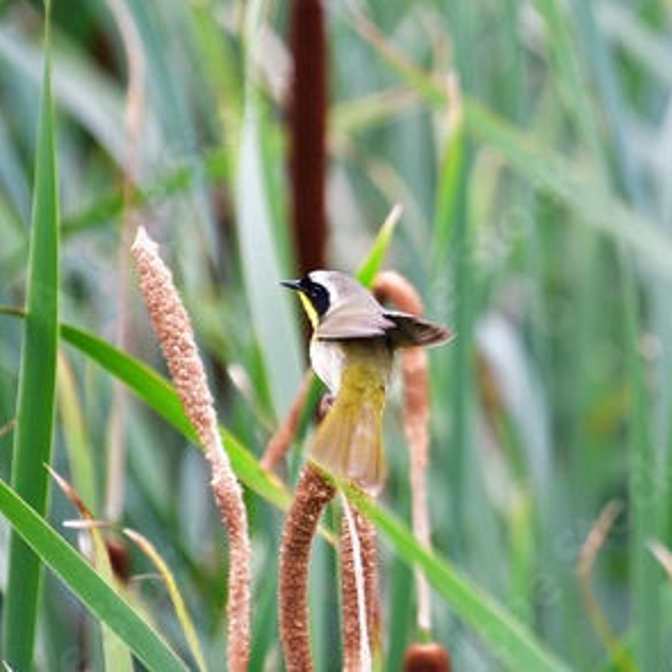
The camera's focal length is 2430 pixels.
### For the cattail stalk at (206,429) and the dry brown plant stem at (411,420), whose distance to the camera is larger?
dry brown plant stem

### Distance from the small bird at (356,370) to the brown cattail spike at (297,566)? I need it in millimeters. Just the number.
115

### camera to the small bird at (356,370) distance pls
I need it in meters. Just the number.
1.265

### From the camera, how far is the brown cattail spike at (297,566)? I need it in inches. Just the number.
47.5

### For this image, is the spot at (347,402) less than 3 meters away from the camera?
yes

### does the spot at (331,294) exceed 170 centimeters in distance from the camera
no

